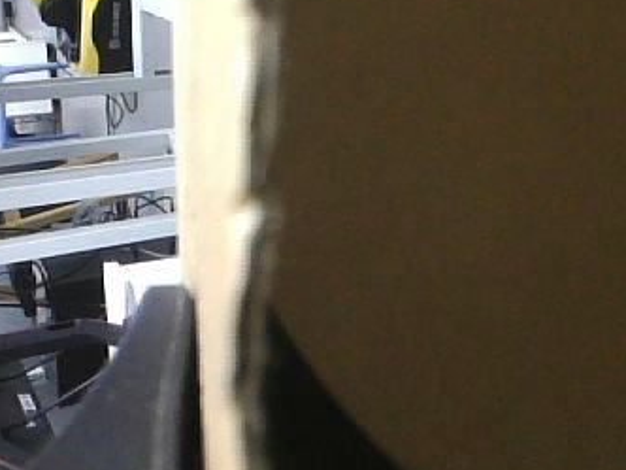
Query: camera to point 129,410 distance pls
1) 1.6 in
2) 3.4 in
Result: 2) 3.4 in
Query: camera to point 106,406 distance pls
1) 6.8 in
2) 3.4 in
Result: 2) 3.4 in
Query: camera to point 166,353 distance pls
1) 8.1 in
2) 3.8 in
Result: 2) 3.8 in
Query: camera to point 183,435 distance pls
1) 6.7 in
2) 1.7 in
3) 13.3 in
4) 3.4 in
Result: 4) 3.4 in
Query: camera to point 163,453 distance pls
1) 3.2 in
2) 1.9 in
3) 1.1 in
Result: 1) 3.2 in
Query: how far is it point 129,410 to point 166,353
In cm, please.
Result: 1.1 cm
